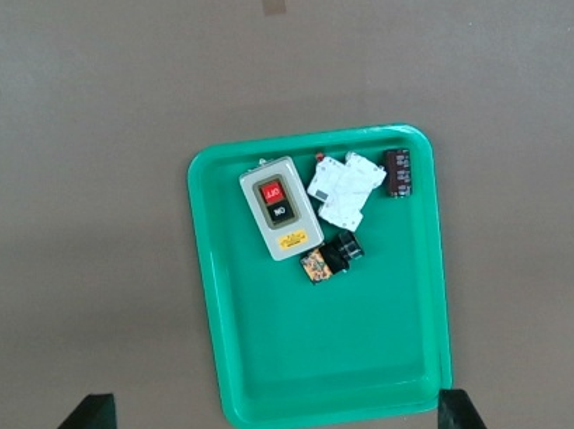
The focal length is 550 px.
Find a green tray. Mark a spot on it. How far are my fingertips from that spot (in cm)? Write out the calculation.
Where the fingertips would meet: at (280, 402), depth ≈ 16.4 cm
Green tray: at (348, 348), depth ≈ 63.6 cm
Ahead = object depth - fingertip depth = 63.6 - 16.4 = 47.2 cm
Right of the fingertips ≈ 5.0 cm
Down from the fingertips ≈ 11.5 cm
Straight-line distance = √(ahead² + right² + down²) = √(47.2² + 5.0² + 11.5²) = 48.8 cm
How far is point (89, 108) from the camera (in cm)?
58.7
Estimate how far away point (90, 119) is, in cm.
58.8
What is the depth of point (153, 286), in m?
0.619
